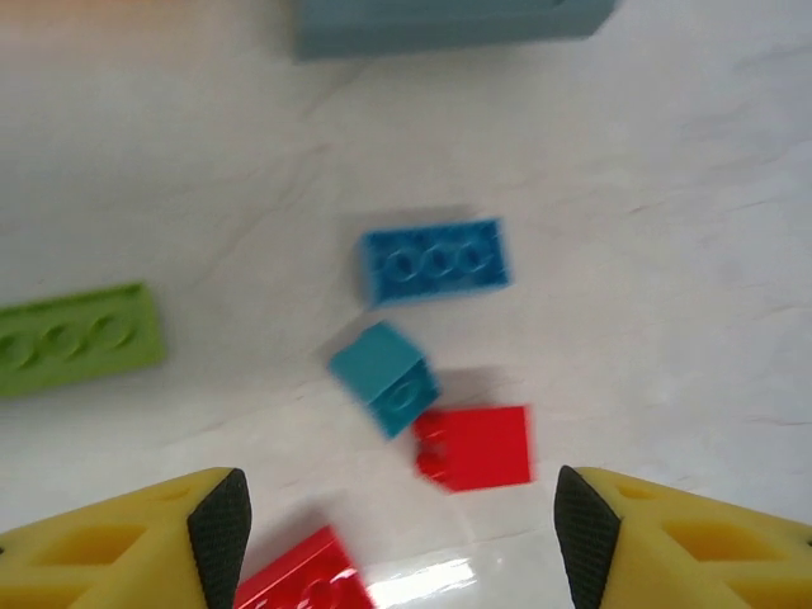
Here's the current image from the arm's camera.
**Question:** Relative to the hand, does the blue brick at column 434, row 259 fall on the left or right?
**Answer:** right

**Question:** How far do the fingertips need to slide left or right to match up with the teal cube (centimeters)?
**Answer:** left by 0.5 centimetres

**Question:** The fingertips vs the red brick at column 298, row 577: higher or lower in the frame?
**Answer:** higher

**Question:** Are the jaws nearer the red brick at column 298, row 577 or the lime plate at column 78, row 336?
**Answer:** the red brick

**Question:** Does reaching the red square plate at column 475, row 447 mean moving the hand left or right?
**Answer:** right

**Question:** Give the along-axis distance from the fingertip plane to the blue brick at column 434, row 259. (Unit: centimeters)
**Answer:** 13.6 centimetres

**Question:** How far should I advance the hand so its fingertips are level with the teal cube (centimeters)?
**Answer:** 9.6 centimetres

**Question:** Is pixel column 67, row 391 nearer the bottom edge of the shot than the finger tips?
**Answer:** no

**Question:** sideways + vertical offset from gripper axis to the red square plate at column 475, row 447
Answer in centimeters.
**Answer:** right by 3.0 centimetres; down by 6.5 centimetres

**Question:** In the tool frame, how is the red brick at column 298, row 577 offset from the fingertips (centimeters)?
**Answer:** left by 3.8 centimetres; down by 9.8 centimetres; forward by 5.2 centimetres

